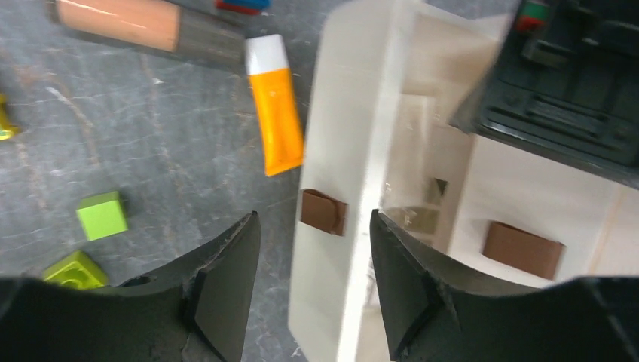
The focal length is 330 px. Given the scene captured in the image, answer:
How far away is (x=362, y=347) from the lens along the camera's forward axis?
253 millimetres

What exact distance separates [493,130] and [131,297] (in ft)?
0.34

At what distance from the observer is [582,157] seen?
0.312 ft

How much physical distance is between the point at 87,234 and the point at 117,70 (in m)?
0.13

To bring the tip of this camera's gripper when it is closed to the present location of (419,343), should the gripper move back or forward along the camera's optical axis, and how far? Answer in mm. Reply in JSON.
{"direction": "back", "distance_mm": 71}

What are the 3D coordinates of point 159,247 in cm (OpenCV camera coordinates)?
(-13.6, 5.6, 27.8)

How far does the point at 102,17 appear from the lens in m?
0.20

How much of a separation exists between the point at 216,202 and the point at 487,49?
23.9cm

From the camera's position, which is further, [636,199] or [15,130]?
[15,130]

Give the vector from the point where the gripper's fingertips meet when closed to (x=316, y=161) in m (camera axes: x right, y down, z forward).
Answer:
(0.001, -0.030, 0.069)

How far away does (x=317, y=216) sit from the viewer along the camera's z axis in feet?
0.67

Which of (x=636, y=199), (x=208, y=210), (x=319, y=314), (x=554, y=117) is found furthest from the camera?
(x=208, y=210)

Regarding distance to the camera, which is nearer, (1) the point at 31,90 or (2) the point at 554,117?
(2) the point at 554,117

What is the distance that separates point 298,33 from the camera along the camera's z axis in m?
0.29

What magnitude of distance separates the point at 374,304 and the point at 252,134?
0.615 ft

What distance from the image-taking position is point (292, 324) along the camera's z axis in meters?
0.26

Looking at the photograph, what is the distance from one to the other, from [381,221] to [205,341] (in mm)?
76

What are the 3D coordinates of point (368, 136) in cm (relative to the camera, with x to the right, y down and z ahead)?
(2.7, -2.4, 17.3)

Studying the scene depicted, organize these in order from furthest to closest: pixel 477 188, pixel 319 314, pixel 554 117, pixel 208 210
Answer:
1. pixel 208 210
2. pixel 319 314
3. pixel 477 188
4. pixel 554 117

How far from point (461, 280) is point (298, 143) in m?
0.24

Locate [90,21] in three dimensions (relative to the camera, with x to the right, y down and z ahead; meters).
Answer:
(-0.141, -0.100, 0.200)

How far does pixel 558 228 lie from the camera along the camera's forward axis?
0.16 m

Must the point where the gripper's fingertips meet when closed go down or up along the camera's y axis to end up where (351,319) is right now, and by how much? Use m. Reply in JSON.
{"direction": "down", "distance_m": 0.067}

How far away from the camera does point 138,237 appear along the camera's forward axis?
0.27m

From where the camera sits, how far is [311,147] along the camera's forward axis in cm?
22.5

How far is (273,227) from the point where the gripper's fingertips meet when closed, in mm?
184

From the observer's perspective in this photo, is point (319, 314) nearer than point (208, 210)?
Yes
